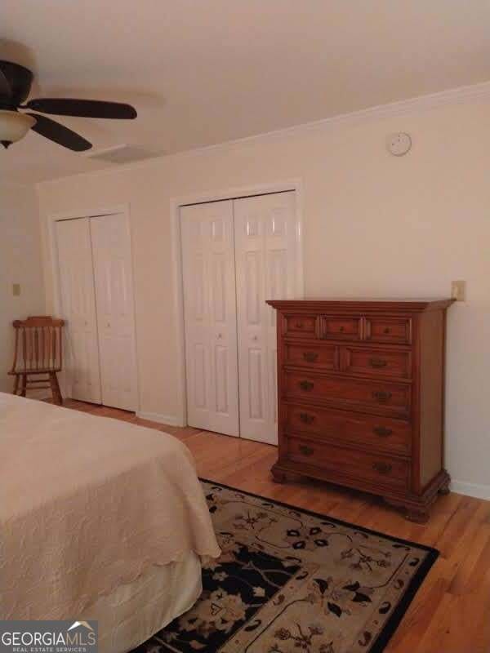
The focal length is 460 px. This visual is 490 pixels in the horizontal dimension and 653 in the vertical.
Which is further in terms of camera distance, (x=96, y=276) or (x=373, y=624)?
(x=96, y=276)

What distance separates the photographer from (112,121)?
9.84 ft

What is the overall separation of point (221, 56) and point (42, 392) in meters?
4.06

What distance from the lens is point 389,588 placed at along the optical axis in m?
1.96

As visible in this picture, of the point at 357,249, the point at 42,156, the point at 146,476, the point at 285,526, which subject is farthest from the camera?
the point at 42,156

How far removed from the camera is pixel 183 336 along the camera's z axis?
13.3ft

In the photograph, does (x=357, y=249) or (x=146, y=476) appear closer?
(x=146, y=476)

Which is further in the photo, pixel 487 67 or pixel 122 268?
pixel 122 268

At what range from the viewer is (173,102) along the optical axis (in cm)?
271

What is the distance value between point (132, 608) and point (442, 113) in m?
2.91

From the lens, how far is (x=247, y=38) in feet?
6.62

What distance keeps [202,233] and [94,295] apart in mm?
1505

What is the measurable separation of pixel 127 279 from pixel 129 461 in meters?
2.91

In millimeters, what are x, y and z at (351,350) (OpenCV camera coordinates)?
(610, 138, 2656)

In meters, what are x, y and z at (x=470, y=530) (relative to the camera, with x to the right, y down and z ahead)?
(1.17, 1.05, 2.40)

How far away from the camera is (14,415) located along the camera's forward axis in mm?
2178

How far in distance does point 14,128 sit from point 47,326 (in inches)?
121

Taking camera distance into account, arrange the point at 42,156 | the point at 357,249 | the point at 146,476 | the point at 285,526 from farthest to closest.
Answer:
the point at 42,156, the point at 357,249, the point at 285,526, the point at 146,476

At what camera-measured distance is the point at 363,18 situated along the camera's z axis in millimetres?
1878

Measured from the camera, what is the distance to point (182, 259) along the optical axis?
3.98 metres

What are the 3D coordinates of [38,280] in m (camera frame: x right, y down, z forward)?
(-2.21, -0.50, 4.98)

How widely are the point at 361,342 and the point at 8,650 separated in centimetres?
203

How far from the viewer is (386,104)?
2.81 meters
